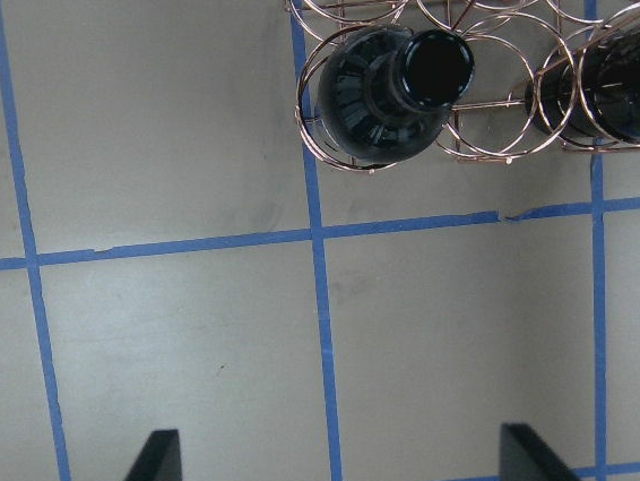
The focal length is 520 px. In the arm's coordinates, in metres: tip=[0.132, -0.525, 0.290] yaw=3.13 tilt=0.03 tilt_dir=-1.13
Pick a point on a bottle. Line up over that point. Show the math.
Bottle: pixel (394, 80)
Going straight down, the gripper lands at: (317, 289)
Error right in the picture ≈ 0.025 m
Error up in the picture ≈ 0.115 m
Picture right, in the arm's axes = (cos(yaw), sin(yaw)) = (cos(3.13), sin(3.13)) = (-1.000, 0.012)
Picture up, in the arm's axes = (-sin(yaw), cos(yaw)) = (-0.012, -1.000)
Move = error right × picture right + error up × picture up = 0.025 × (-1.000, 0.012) + 0.115 × (-0.012, -1.000) = (-0.026, -0.115) m
Target = tip + move = (0.132, -0.525) + (-0.026, -0.115) = (0.106, -0.640) m
Length of the move = √((-0.026)² + (-0.115)²) = 0.118 m
Lined up already (within 0.02 m)? 0.118 ≥ 0.02, so no
